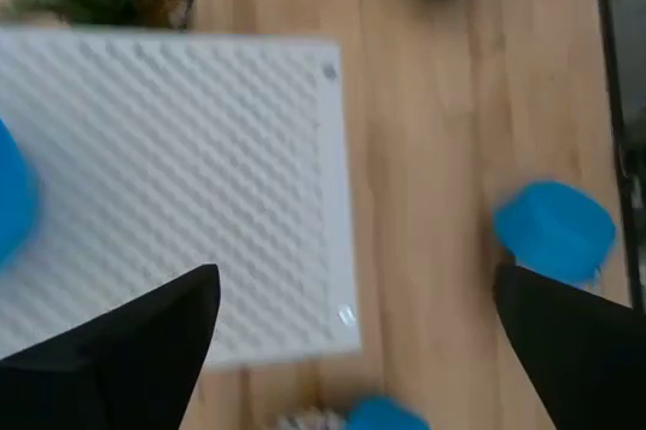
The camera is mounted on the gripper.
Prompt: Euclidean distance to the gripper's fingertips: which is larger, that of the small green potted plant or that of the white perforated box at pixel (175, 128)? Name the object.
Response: small green potted plant

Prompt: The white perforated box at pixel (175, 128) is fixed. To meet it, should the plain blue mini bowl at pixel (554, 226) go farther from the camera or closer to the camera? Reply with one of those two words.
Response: closer

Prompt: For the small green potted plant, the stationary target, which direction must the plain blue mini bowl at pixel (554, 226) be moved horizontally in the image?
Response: left

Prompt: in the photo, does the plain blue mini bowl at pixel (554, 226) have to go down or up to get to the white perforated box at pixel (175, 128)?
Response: up

